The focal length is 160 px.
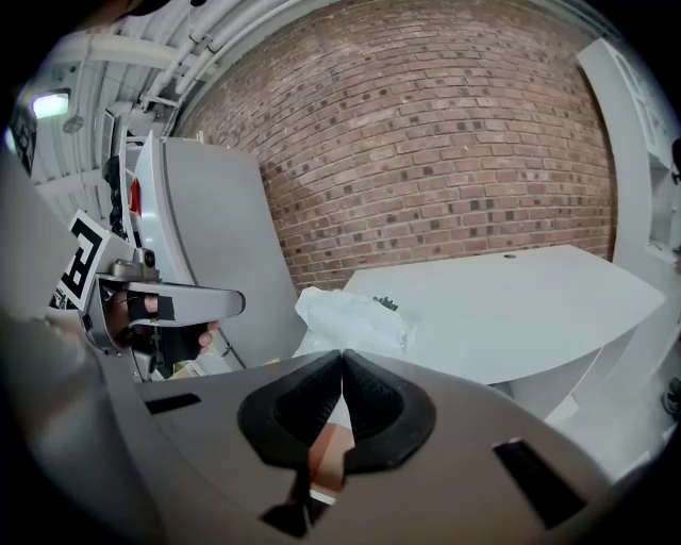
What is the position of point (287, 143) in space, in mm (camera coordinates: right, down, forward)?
(-295, -692, 712)

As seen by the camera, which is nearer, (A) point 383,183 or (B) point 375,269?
(A) point 383,183

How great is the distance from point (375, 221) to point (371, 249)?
5.42 inches

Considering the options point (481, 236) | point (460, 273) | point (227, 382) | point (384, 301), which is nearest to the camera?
point (227, 382)

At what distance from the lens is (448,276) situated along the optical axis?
1.768ft

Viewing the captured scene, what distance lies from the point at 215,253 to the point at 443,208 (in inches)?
37.83

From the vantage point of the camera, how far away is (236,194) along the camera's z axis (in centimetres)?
62.0

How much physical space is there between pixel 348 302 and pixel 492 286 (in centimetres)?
53.2

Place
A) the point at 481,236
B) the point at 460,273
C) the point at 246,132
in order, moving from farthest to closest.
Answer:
1. the point at 246,132
2. the point at 481,236
3. the point at 460,273

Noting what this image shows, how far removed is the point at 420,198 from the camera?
2.081 ft

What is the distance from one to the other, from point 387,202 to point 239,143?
3.403 ft

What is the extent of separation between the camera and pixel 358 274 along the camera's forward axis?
2.603ft

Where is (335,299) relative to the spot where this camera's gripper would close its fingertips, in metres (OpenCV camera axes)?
(0.001, -0.029, 0.027)

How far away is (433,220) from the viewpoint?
64.9 centimetres

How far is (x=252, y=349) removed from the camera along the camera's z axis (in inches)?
24.37

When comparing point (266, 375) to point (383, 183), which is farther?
point (383, 183)

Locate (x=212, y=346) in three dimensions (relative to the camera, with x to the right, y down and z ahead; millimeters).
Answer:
(-477, 278, 463)

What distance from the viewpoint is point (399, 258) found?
2.494ft

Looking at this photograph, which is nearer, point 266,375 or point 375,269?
point 266,375

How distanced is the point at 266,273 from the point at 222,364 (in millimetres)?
458

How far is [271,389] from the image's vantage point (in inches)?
2.04

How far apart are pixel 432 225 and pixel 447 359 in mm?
595

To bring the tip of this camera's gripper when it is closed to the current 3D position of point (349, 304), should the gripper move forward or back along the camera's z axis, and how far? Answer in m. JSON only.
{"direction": "forward", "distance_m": 0.023}

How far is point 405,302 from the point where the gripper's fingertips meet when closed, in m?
0.403

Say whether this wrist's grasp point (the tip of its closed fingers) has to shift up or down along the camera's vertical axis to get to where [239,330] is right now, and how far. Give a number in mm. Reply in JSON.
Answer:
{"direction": "down", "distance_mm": 195}

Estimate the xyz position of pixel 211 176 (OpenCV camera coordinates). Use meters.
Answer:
(-0.537, -0.388, 0.492)

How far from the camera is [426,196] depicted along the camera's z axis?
0.624 metres
